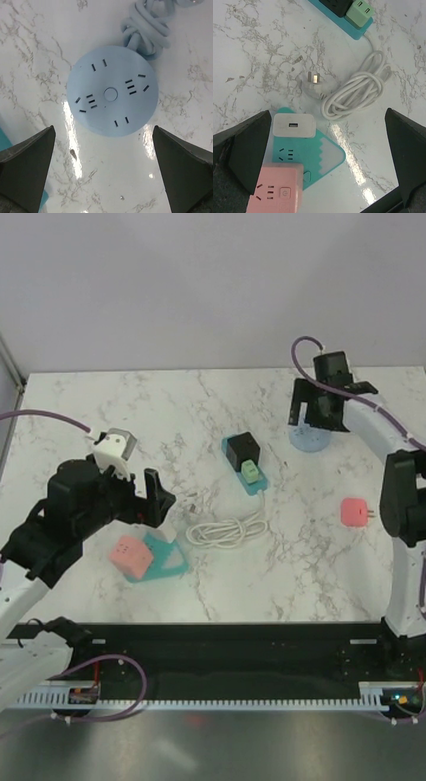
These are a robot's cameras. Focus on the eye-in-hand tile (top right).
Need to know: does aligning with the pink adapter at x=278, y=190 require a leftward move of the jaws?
yes

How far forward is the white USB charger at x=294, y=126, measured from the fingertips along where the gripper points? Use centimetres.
about 5 centimetres

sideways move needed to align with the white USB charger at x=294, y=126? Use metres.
left: 0.05 metres

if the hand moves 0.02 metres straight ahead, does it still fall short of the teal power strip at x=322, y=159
yes

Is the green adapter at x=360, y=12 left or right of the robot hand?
right

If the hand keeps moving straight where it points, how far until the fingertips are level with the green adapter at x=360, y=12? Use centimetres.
about 26 centimetres

